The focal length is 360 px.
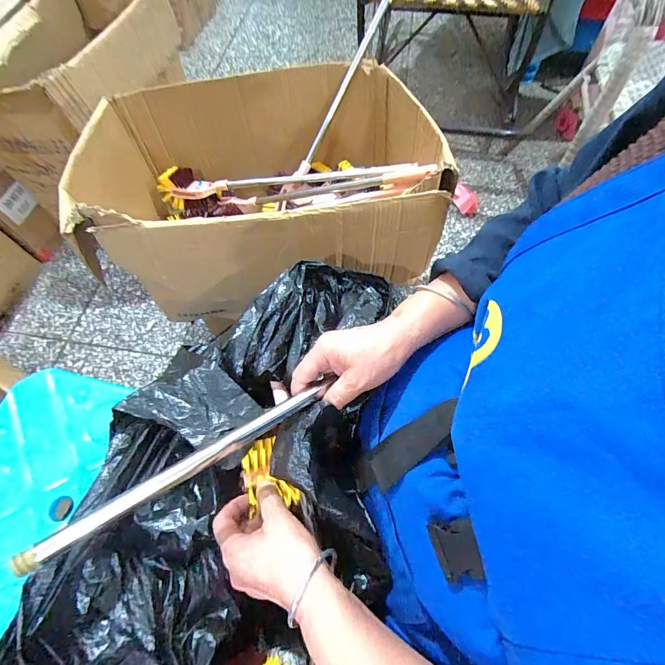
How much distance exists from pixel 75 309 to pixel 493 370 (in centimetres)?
108.9

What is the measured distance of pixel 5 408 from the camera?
42.4cm

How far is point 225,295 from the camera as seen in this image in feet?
1.99

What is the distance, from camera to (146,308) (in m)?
0.98

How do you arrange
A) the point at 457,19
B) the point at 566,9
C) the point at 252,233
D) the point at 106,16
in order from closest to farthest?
the point at 252,233
the point at 106,16
the point at 566,9
the point at 457,19

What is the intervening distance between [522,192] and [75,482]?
1.34m

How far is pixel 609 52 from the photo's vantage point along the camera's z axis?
33.69 inches

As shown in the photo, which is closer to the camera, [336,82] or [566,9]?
[336,82]

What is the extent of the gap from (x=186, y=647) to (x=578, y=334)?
1.186 feet

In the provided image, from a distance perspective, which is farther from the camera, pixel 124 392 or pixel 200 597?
pixel 124 392

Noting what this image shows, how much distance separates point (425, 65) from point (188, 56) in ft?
3.18

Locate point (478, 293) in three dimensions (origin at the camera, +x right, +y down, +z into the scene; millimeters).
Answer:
(131, -36, 328)

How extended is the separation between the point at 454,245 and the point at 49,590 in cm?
110.4

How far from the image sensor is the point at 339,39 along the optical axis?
62.81 inches

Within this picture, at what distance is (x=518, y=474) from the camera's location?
0.526ft

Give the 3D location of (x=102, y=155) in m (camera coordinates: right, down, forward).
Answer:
(-0.391, -0.301, 0.617)

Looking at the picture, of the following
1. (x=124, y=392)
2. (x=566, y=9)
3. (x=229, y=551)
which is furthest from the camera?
(x=566, y=9)

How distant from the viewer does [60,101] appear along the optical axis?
2.305 feet

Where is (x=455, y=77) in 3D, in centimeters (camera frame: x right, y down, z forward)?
(52.0, -108.1, 154.1)

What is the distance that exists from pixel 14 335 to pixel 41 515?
0.77m

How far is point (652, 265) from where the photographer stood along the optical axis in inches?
5.72

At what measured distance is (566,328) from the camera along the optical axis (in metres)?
0.16

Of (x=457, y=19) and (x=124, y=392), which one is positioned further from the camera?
(x=457, y=19)
